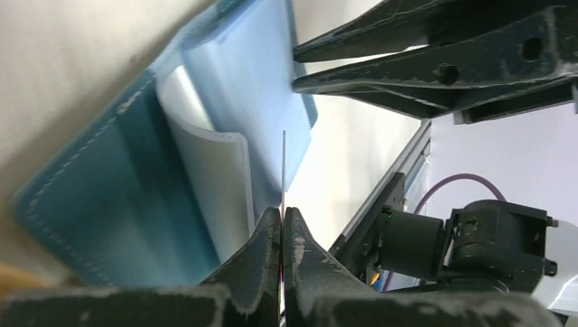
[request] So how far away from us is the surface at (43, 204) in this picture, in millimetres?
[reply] 105 mm.
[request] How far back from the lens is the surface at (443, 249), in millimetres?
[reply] 356 mm.
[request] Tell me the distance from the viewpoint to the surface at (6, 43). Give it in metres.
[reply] 0.095 m.
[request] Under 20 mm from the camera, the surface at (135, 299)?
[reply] No.
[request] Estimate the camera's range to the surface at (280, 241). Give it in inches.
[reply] 4.3 in.
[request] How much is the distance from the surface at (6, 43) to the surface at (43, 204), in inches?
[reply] 1.7 in.
